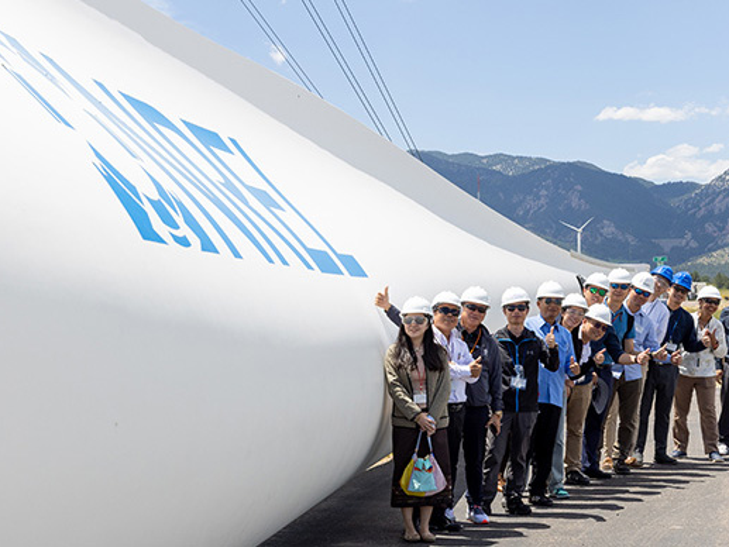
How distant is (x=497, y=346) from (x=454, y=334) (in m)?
0.46

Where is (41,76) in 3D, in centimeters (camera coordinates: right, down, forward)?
(-153, -93, 388)

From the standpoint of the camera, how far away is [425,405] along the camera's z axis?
6.13m

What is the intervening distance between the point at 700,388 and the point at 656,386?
0.76 m

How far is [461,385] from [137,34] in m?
3.60

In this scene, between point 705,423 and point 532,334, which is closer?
point 532,334

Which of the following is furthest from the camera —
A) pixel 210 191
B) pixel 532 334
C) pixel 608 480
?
pixel 608 480

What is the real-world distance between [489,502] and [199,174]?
156 inches

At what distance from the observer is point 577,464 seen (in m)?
8.57

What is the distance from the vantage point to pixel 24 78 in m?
3.63

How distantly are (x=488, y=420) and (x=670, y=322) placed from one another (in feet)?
12.6

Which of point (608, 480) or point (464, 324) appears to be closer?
point (464, 324)

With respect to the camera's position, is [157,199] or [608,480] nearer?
[157,199]

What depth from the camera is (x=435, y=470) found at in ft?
20.2

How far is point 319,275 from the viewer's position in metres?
5.38

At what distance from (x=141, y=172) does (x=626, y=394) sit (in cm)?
675

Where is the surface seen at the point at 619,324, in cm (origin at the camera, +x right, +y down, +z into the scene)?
(275, 55, 887)

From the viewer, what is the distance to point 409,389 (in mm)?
6070

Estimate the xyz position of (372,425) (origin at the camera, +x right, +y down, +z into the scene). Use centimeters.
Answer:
(6, 109, 589)

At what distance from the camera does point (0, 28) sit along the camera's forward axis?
4026 mm

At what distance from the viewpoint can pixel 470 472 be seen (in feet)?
22.4

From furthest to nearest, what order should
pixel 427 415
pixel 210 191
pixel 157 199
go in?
1. pixel 427 415
2. pixel 210 191
3. pixel 157 199

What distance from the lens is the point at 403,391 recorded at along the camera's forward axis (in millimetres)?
5987
